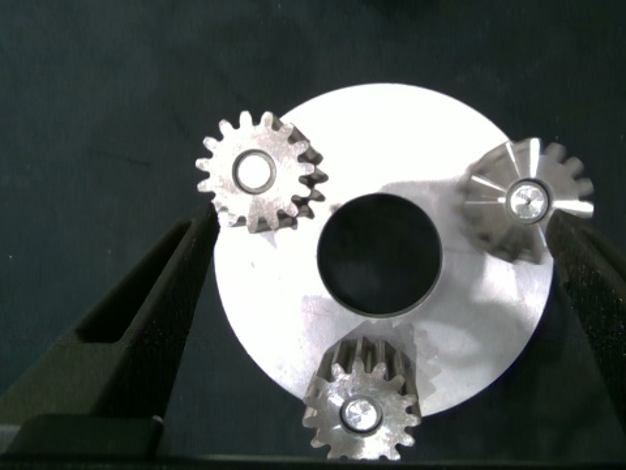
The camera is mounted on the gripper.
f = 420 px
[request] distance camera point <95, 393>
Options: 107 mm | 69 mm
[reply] 69 mm
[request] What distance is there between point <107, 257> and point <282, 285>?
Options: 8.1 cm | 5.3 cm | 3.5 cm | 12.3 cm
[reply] 8.1 cm
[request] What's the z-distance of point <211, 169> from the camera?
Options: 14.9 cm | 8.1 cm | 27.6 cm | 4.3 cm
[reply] 14.9 cm
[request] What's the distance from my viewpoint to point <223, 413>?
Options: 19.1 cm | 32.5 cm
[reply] 19.1 cm
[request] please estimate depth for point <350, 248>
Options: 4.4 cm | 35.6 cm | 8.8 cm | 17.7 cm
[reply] 17.7 cm
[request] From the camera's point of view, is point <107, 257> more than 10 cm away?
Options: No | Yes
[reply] Yes
